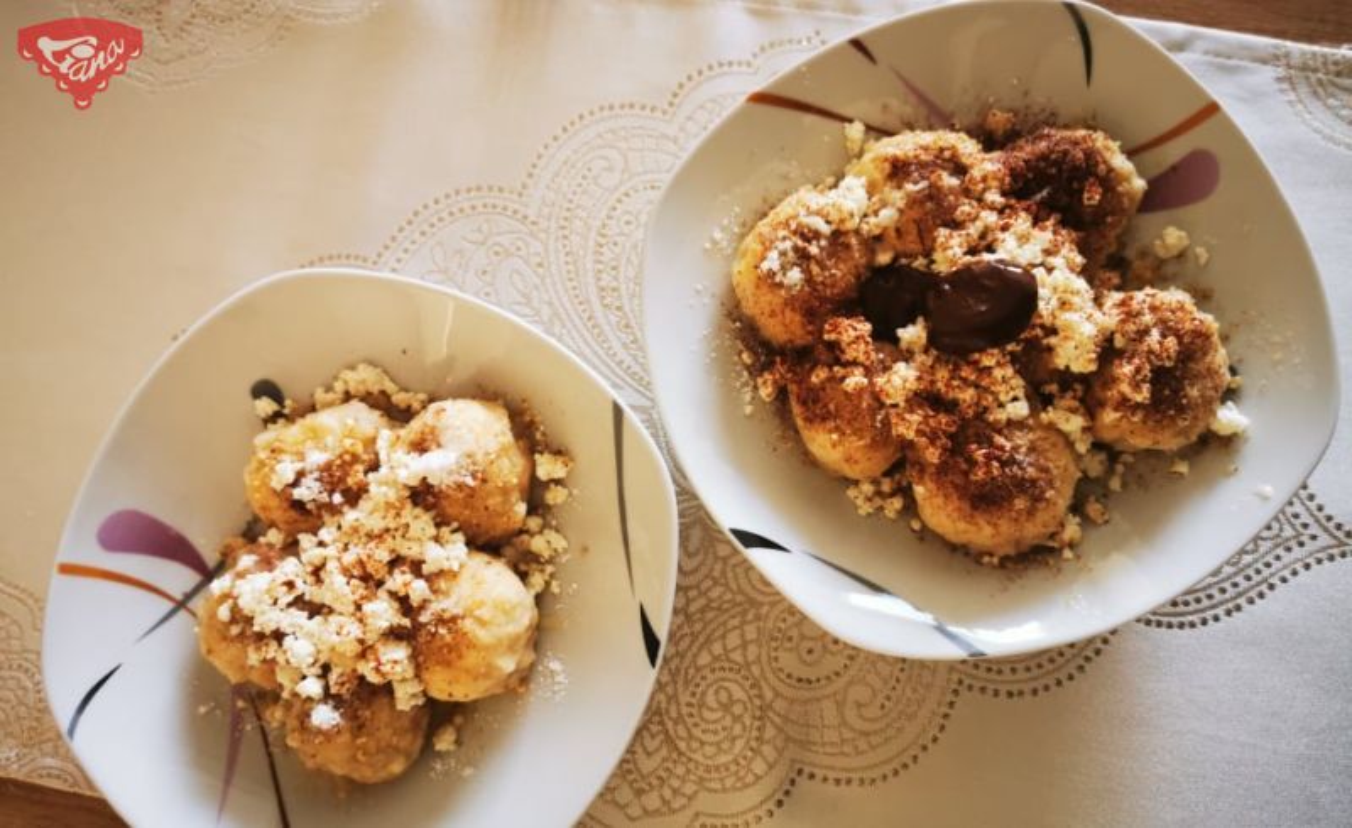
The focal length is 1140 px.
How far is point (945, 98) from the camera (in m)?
0.381
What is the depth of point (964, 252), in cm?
35.5
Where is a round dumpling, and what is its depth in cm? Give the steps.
Pixel: (997, 487)
Endpoints: (916, 506), (1079, 470)
Size in pixels = sqrt((1079 - 916)**2 + (506 - 470)**2) = 167 px
Actual size ~ 5.1 cm
Depth = focal length * actual size / size in pixels = 1140 * 5.1 / 167 = 34.8 cm
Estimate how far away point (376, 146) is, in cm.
42.2
